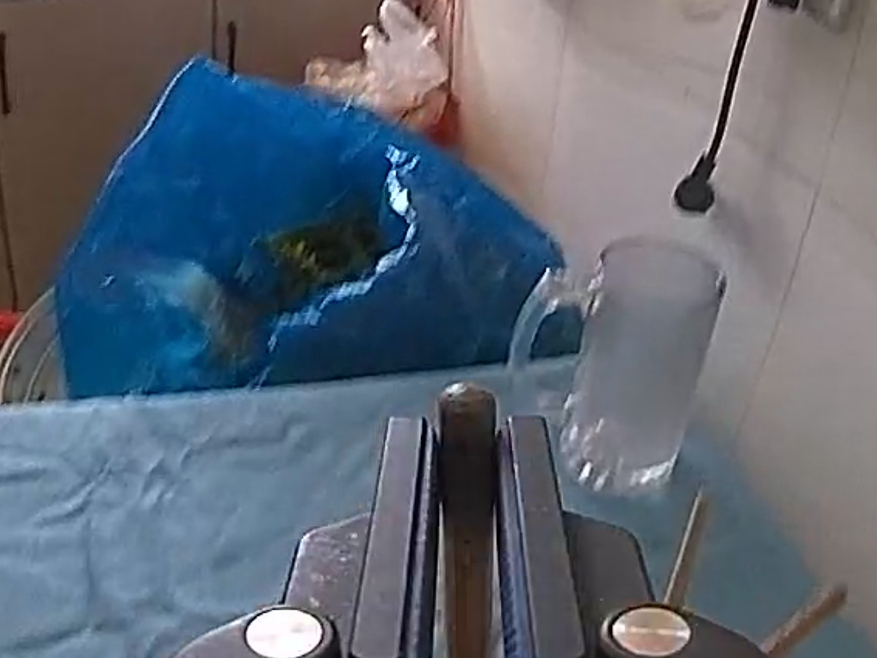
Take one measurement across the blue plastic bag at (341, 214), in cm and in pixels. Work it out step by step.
Actual size ≈ 39.7 cm
Edges: (81, 232), (510, 203)
Size in the image = √((510 − 81)² + (232 − 203)²) = 430 px
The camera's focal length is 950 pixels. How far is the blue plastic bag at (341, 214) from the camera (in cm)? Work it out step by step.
Depth = focal length × actual size ÷ size in the image = 950 × 39.7 ÷ 430 = 87.7 cm
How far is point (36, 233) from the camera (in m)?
1.476
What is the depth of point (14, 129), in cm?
139.1
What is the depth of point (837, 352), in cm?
67.5
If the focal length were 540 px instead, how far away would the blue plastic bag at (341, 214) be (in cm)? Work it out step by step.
Depth = focal length × actual size ÷ size in the image = 540 × 39.7 ÷ 430 = 49.9 cm
